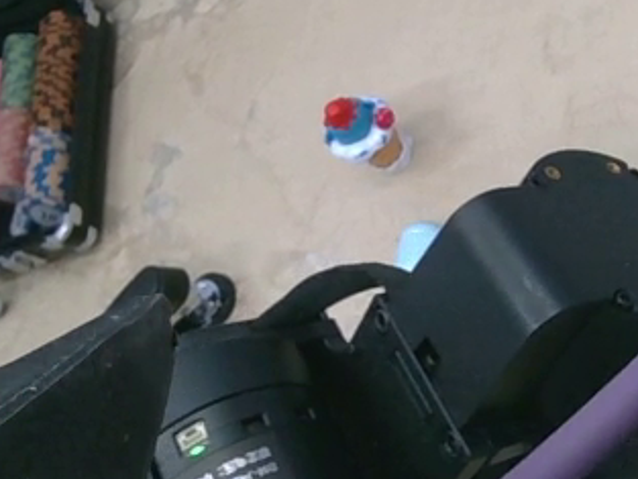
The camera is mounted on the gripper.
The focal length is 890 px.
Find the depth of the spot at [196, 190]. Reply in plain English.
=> Measured from the camera, the spot at [196, 190] is 64.5 cm away.
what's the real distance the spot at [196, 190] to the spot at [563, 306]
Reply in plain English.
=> The straight-line distance between the spot at [196, 190] and the spot at [563, 306] is 48.8 cm.
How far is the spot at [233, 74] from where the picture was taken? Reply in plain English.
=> The distance between the lens and the spot at [233, 74] is 65.6 cm.
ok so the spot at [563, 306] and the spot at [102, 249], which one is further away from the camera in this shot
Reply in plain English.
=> Between the spot at [563, 306] and the spot at [102, 249], the object deeper in the scene is the spot at [102, 249].
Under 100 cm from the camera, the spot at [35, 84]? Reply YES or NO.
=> YES
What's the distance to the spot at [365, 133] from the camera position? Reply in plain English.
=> The spot at [365, 133] appears at a camera distance of 49.9 cm.
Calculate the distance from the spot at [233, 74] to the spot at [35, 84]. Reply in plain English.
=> The distance of the spot at [233, 74] from the spot at [35, 84] is about 17.0 cm.
